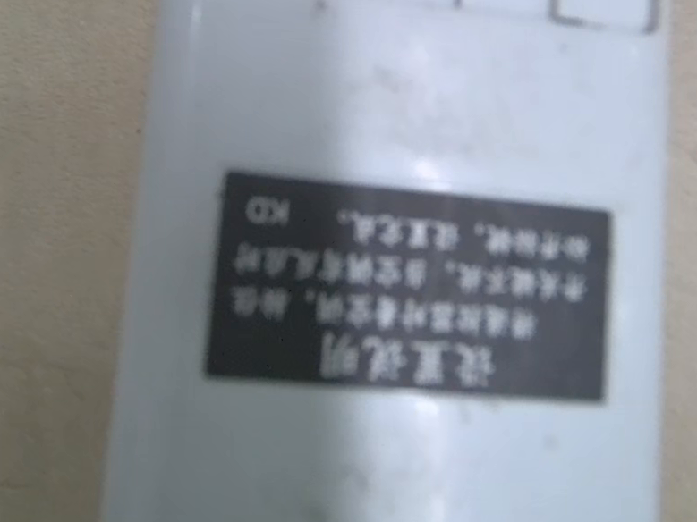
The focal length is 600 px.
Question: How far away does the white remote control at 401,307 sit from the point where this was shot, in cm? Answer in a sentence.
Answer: Looking through the camera, the white remote control at 401,307 is about 5.6 cm away.

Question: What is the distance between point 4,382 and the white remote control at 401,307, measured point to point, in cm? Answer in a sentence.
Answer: Point 4,382 and the white remote control at 401,307 sit about 12.3 cm from each other.

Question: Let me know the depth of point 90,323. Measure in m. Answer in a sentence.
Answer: Measured from the camera, point 90,323 is 0.136 m away.

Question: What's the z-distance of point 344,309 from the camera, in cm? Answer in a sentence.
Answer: The depth of point 344,309 is 5.5 cm.

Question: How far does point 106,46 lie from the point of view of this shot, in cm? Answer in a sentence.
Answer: Relative to the camera, point 106,46 sits at a depth of 12.4 cm.

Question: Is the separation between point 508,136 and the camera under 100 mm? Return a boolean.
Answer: True

